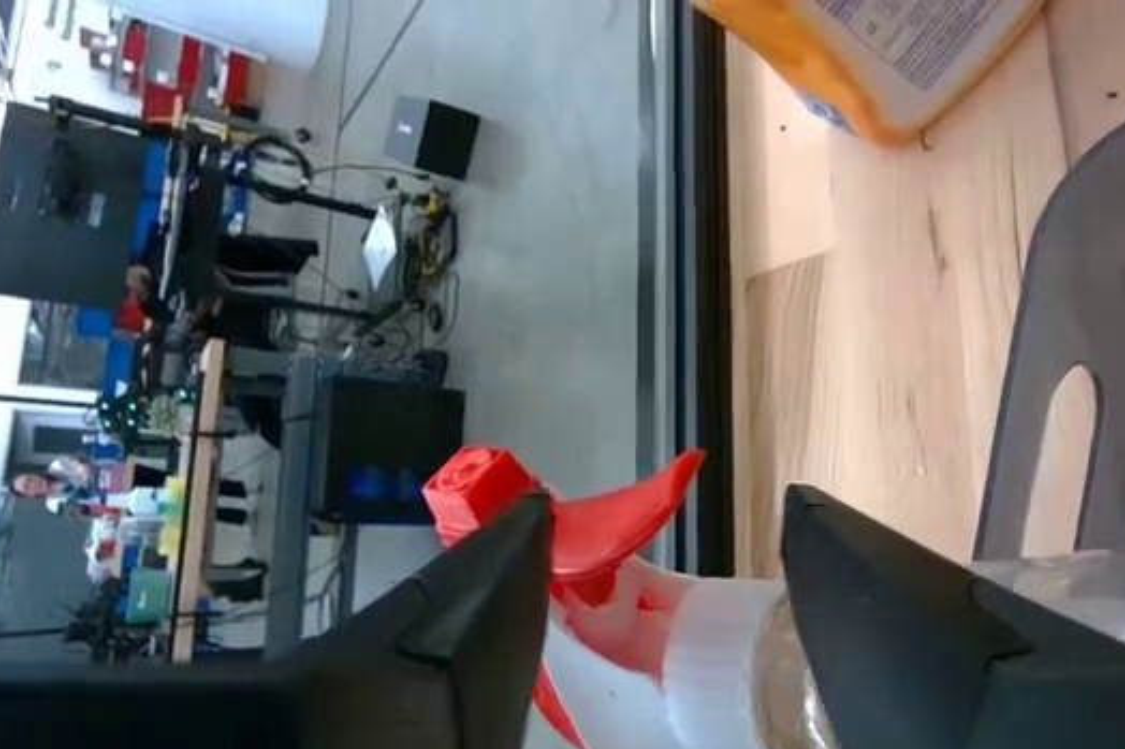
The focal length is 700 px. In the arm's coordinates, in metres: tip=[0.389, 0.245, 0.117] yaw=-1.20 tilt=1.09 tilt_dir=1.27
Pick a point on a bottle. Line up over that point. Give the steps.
Bottle: at (881, 61)
Spot straight below the gripper: (671, 514)
Gap right in the picture ≈ -0.010 m (measured parallel to the ground, though from here the point appears right of the landing spot)
Gap up in the picture ≈ 0.131 m
Picture right, in the arm's axes = (cos(yaw), sin(yaw)) = (cos(-1.20), sin(-1.20)) = (0.362, -0.932)
Picture up, in the arm's axes = (-sin(yaw), cos(yaw)) = (0.932, 0.362)
Move = gap right × picture right + gap up × picture up = -0.010 × (0.362, -0.932) + 0.131 × (0.932, 0.362) = (0.118, 0.057) m
New position = tip + move = (0.389, 0.245) + (0.118, 0.057) = (0.507, 0.302) m
Distance to move = √(0.118² + 0.057²) = 0.131 m
Lined up before the move (within 0.02 m)? 0.131 ≥ 0.02, so no
